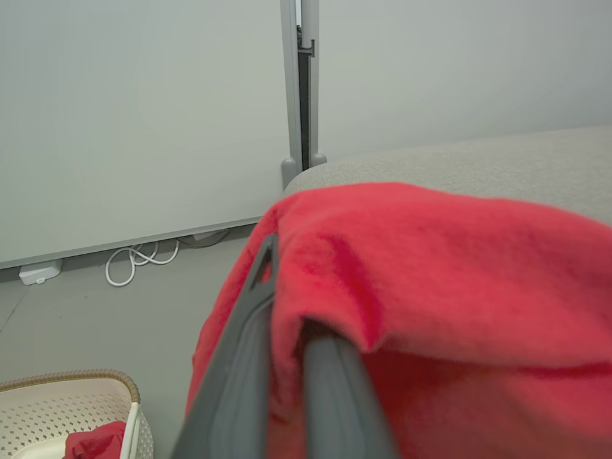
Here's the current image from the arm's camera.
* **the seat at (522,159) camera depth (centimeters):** 44.5
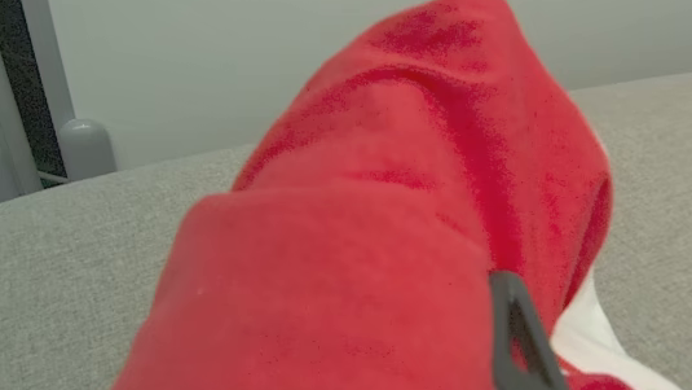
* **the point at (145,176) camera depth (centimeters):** 35.7
